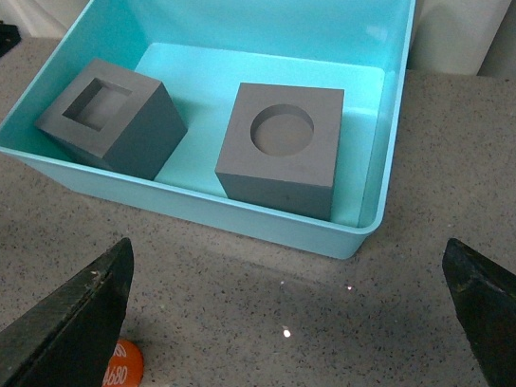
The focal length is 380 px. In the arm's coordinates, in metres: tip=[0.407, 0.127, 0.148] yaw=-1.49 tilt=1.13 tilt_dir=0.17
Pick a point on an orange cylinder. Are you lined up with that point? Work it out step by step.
Orange cylinder: at (121, 366)
Going straight down, the gripper lands at: (311, 359)
Offset right in the image ≈ -0.139 m
Offset up in the image ≈ -0.007 m
Image right, in the arm's axes = (cos(yaw), sin(yaw)) = (cos(-1.49), sin(-1.49)) = (0.081, -0.997)
Image up, in the arm's axes = (-sin(yaw), cos(yaw)) = (0.997, 0.081)
Move = offset right × image right + offset up × image up = -0.139 × (0.081, -0.997) + (-0.007) × (0.997, 0.081) = (-0.018, 0.138) m
New position = tip + move = (0.407, 0.127) + (-0.018, 0.138) = (0.389, 0.265) m
Length of the move = √((-0.018)² + 0.138²) = 0.139 m
Lined up (within 0.02 m)? 0.139 ≥ 0.02, so no
